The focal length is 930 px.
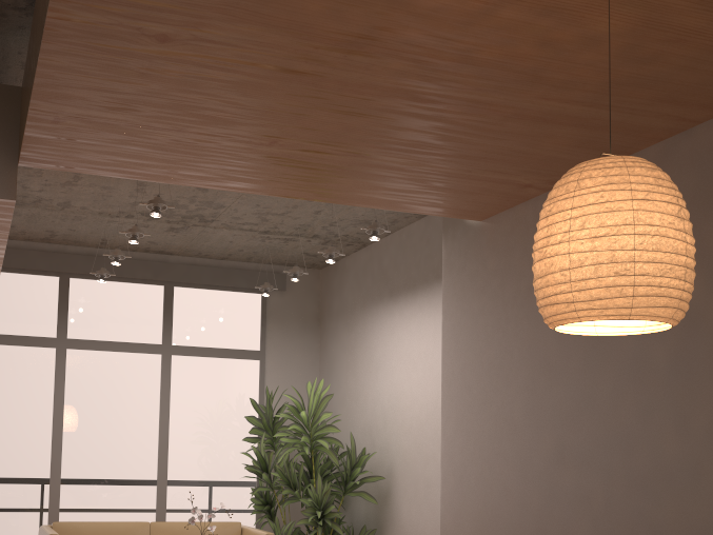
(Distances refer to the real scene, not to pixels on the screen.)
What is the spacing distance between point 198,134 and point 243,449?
564 cm

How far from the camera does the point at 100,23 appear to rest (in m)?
3.09

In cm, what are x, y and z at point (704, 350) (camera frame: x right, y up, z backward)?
(138, -34, -381)

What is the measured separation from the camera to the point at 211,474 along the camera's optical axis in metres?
9.01

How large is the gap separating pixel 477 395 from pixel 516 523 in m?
0.81

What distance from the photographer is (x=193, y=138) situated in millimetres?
4154

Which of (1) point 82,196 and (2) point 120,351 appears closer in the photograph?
(1) point 82,196

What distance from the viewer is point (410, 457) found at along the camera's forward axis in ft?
24.9

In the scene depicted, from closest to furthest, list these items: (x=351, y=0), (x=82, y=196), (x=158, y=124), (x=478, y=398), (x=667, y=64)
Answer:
(x=351, y=0)
(x=667, y=64)
(x=158, y=124)
(x=478, y=398)
(x=82, y=196)

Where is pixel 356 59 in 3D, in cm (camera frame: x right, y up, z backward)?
(0, 72, -337)

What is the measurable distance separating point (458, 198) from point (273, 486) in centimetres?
429

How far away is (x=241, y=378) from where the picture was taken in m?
9.32

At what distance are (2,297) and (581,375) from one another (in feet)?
19.6

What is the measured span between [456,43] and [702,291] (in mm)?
1477

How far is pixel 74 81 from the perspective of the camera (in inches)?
139

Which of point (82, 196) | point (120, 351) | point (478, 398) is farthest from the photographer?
point (120, 351)

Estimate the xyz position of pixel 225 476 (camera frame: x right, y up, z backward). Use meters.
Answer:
(-1.30, -2.08, -9.06)

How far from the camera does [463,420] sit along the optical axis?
17.9 feet

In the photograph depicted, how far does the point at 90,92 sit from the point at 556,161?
2130mm

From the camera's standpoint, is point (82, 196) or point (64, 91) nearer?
point (64, 91)

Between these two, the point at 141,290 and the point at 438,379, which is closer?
the point at 438,379

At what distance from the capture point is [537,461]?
4736mm

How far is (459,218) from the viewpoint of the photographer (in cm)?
547
